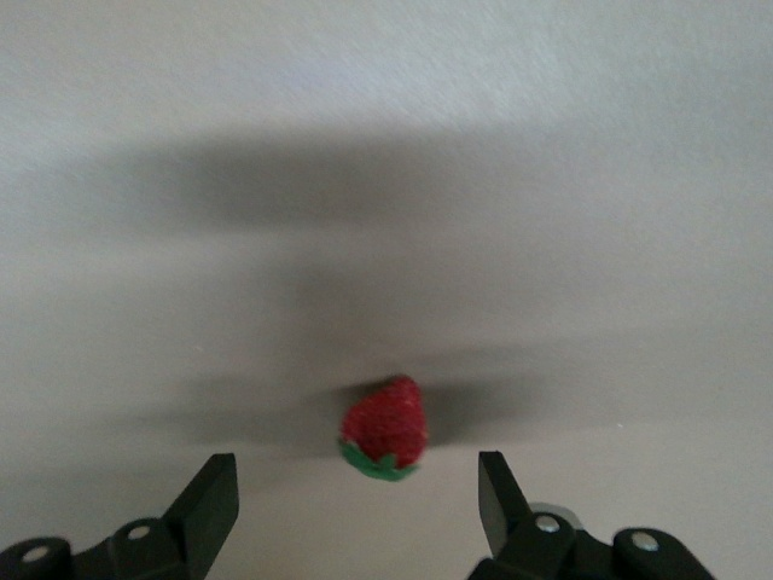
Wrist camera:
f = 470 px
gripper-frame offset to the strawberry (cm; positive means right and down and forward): +0.8, -0.5, +0.5
